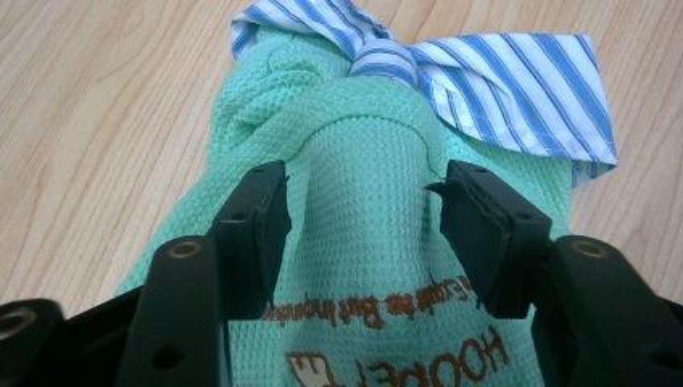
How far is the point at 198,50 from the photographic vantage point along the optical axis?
159 millimetres

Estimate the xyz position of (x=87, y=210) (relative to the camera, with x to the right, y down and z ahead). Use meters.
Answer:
(-0.109, 0.008, 0.149)

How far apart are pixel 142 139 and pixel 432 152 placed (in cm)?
12.5

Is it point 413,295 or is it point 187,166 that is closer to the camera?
point 413,295

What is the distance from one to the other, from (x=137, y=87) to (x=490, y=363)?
0.570ft

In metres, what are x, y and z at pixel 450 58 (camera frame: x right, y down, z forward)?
(0.039, -0.047, 0.123)

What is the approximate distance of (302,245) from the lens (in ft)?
0.317

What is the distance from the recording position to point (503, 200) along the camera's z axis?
0.076 meters

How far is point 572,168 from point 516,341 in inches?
2.73

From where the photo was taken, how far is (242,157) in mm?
115

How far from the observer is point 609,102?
0.457ft

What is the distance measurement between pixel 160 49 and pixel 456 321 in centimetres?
16.7

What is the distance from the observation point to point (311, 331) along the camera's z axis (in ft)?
0.290

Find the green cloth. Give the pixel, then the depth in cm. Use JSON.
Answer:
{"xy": [355, 145], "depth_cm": 9.0}

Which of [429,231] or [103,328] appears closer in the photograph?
[103,328]

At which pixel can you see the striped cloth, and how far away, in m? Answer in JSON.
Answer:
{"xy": [514, 89], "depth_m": 0.118}

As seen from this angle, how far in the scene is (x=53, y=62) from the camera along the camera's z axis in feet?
0.539

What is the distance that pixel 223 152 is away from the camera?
0.419 feet

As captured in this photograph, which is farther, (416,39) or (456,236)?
(416,39)
